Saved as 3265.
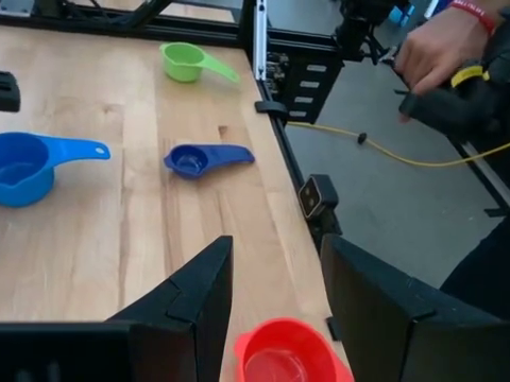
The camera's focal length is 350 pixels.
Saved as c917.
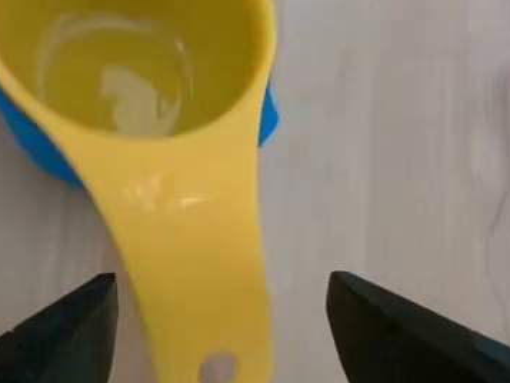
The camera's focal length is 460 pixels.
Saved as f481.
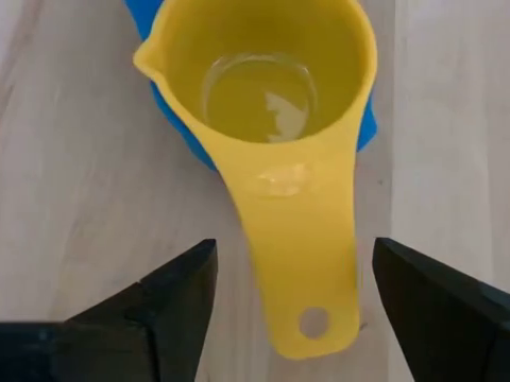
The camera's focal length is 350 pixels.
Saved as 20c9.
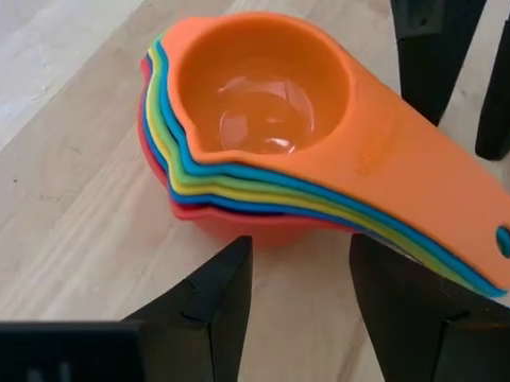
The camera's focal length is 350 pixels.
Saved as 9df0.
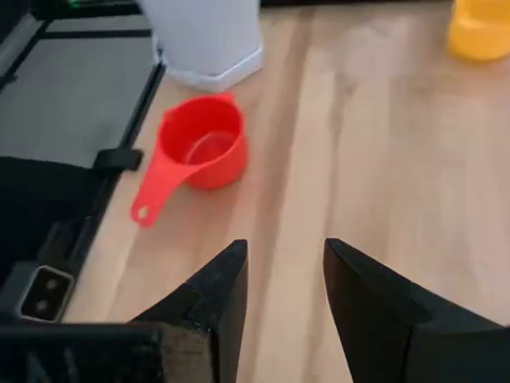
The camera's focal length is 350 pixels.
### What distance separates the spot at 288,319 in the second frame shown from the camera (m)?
0.158 m.

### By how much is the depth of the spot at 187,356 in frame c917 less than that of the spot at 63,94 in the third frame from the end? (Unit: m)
0.069 m.

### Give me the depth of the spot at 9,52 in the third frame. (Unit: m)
0.173 m.

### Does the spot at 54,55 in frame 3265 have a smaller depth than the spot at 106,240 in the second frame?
No.

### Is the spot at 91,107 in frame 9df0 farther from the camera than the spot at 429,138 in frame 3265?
No.

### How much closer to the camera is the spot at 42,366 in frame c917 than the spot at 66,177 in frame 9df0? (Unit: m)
0.386 m.

